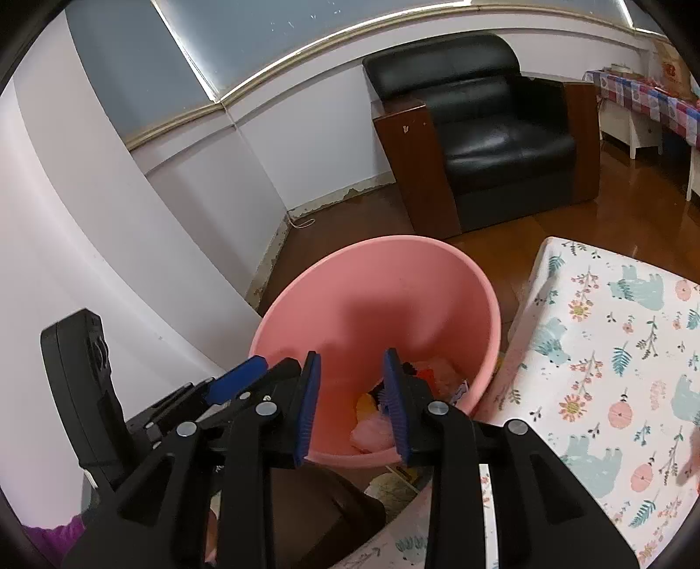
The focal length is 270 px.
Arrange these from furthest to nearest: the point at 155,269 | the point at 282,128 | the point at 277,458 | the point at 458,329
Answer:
the point at 282,128 > the point at 155,269 > the point at 458,329 > the point at 277,458

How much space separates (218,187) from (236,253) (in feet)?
1.180

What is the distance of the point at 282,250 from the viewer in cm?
159.3

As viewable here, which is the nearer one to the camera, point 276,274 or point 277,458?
point 277,458

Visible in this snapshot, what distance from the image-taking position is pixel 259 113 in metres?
1.310

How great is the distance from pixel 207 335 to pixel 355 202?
1225 millimetres

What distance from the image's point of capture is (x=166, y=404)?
0.149 meters

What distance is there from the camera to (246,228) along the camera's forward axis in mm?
1358

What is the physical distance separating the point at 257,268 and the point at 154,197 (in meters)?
0.816

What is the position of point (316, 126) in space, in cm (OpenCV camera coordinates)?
(-21.0, -96.6, 138.8)

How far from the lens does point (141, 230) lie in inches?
21.61

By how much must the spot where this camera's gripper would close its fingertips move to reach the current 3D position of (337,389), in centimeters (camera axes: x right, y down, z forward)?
(-1.9, 10.1, 22.1)

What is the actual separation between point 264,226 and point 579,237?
1.598 metres

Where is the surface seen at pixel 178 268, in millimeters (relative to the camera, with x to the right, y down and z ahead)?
(-501, -57, 665)

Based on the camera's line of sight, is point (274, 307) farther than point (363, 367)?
No

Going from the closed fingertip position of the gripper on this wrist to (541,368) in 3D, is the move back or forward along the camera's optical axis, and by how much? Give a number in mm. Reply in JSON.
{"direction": "forward", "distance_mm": 23}

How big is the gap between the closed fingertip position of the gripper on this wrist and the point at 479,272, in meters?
0.132

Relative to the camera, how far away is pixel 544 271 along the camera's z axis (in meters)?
0.207

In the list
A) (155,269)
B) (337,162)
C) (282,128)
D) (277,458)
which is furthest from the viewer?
(337,162)

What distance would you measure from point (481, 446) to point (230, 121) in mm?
1801

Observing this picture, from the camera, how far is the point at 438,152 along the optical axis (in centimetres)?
76.8

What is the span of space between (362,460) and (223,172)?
1483 millimetres

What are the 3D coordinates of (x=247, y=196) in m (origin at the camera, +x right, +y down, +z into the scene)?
(-0.599, -0.529, 1.408)

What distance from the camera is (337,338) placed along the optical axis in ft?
1.112

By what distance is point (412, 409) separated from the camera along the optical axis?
0.263ft

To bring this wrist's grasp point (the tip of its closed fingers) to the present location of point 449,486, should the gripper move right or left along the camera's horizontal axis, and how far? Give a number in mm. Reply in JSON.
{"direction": "right", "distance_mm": 21}

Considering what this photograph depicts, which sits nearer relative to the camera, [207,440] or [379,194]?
[207,440]
